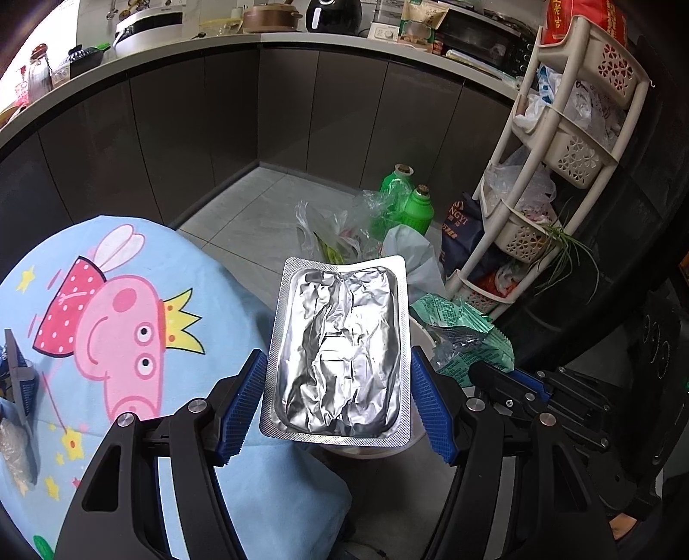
### need width of the crumpled silver foil pack
Use centimetres. Format: JSON
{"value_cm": 6.4}

### Of the crumpled silver foil pack and the blue cartoon cloth, which one is farther from the camera? Format: JSON
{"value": "blue cartoon cloth"}

### Let me check the distance from the blue cartoon cloth at (130, 302) to the crumpled silver foil pack at (339, 345). Use centimetres. Format: JSON
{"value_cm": 20.0}

